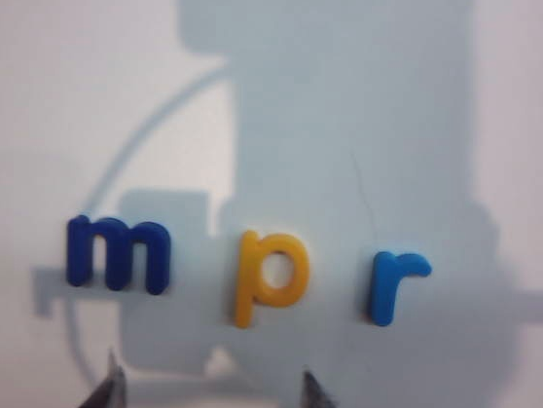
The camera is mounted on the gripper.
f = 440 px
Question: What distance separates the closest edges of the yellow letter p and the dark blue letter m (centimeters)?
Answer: ~2.2 centimeters

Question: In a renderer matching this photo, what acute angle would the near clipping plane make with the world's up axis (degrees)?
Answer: ~79°

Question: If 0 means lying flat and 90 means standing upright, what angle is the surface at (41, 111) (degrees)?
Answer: ~0°

